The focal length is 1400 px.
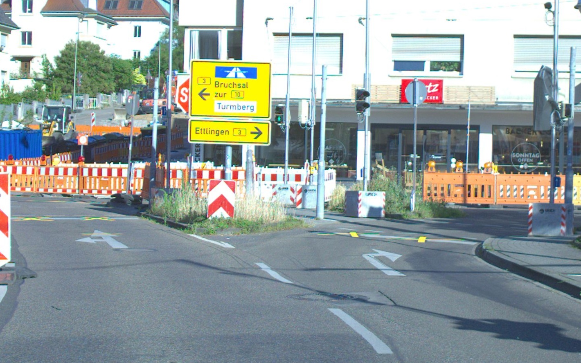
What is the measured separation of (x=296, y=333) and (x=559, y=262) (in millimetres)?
8307

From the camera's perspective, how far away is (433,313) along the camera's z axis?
1365 centimetres

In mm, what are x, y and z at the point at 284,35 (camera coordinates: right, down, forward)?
(-209, -5138, 49658)

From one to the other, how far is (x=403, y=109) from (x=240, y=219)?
21.6m

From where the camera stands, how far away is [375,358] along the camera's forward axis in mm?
10614

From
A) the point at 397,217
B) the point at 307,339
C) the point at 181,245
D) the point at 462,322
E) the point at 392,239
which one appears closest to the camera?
the point at 307,339

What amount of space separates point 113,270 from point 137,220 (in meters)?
12.5

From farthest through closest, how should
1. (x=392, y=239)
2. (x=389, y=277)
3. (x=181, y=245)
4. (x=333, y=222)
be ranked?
(x=333, y=222) → (x=392, y=239) → (x=181, y=245) → (x=389, y=277)

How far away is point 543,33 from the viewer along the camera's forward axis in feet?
158

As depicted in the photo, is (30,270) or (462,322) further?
(30,270)

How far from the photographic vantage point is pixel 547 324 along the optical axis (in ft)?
42.6

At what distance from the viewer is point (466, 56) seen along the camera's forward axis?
4865 cm

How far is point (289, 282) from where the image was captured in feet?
55.4

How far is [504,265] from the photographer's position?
20.2m

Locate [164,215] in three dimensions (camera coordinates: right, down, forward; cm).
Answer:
(-280, 75, 3113)

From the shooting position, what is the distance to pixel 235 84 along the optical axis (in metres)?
29.1

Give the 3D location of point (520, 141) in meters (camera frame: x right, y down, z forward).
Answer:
(8.60, -1.50, 52.55)

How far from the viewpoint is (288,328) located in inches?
481

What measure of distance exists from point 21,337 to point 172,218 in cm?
1845

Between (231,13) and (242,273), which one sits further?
(231,13)

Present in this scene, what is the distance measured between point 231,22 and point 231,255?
1207 inches

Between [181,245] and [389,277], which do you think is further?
[181,245]

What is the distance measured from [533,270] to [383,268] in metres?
2.05
